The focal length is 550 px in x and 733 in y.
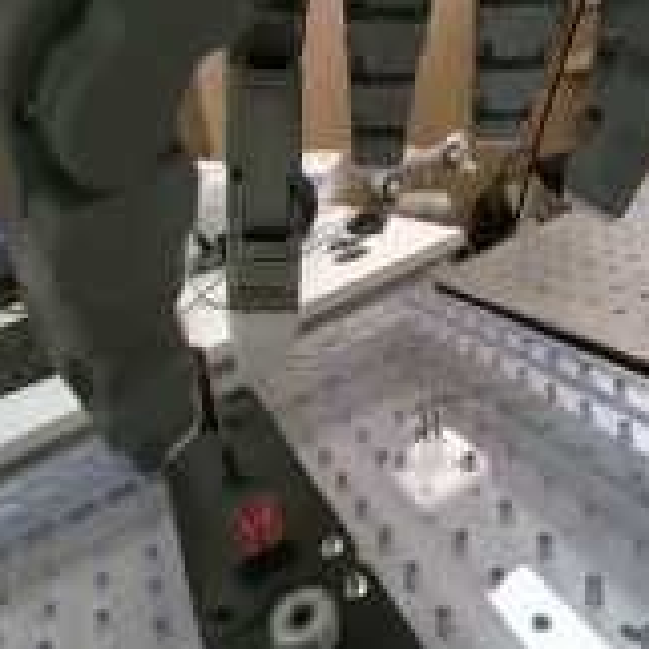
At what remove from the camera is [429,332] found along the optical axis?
409mm

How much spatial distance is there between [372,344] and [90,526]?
0.21 m

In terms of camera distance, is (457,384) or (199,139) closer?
(457,384)

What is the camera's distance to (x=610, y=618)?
18.0 centimetres

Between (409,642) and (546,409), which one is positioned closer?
(409,642)

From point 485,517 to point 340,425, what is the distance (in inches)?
4.63

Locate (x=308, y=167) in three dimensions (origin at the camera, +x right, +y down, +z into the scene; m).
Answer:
(-0.033, -0.250, 1.181)

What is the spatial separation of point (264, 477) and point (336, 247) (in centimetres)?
67.8

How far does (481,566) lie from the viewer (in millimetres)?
215

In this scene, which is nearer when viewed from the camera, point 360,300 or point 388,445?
point 388,445

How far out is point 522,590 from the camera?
0.656ft

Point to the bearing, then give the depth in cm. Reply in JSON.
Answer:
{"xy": [304, 630], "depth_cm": 18.2}

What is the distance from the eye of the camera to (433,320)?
1.401ft

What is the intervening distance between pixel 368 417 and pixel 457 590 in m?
0.13

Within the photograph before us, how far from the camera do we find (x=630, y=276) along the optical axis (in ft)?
1.29

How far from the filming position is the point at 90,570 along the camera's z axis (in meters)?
0.29

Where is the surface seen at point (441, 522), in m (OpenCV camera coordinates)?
(0.052, 0.066, 0.242)

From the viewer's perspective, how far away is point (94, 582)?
279mm
